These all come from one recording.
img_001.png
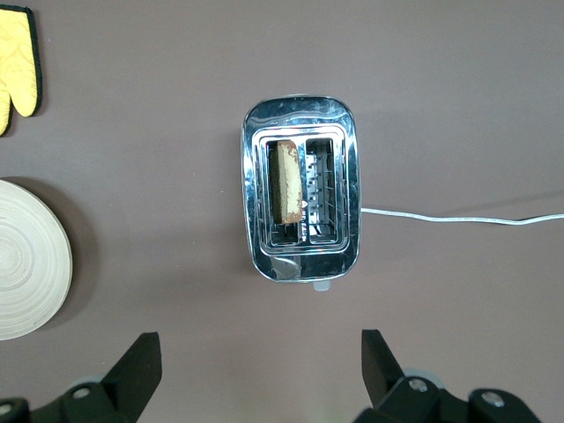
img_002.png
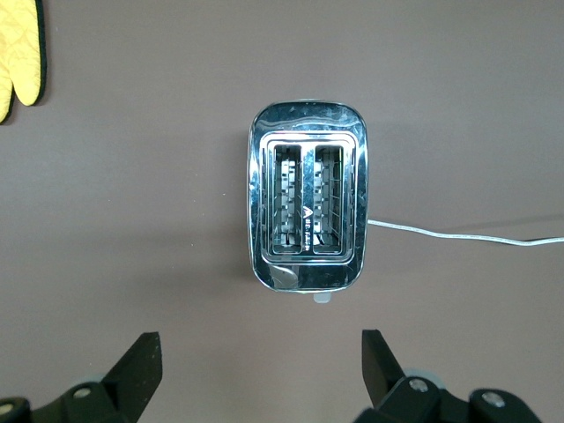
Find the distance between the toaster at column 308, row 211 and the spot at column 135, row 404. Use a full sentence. Between the toaster at column 308, row 211 and the spot at column 135, row 404, the distance is 333 millimeters.
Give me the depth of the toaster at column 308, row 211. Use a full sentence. From the viewpoint of this photo, the toaster at column 308, row 211 is 440 millimeters away.
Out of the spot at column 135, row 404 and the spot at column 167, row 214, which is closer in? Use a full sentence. Measured from the camera, the closer of the spot at column 135, row 404 and the spot at column 167, row 214 is the spot at column 135, row 404.
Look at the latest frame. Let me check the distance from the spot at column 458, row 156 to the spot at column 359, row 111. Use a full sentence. A straight line from the spot at column 458, row 156 to the spot at column 359, row 111 would be 198 millimeters long.
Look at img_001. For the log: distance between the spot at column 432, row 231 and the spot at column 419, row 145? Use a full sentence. Measured in 3D, the distance from the spot at column 432, row 231 to the spot at column 419, row 145 is 162 millimeters.
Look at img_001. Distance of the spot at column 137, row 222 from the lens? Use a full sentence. Relative to the camera, the spot at column 137, row 222 sits at a depth of 644 millimeters.
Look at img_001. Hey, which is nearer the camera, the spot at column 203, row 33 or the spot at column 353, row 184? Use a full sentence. Of the two, the spot at column 203, row 33 and the spot at column 353, row 184, the one nearest the camera is the spot at column 353, row 184.
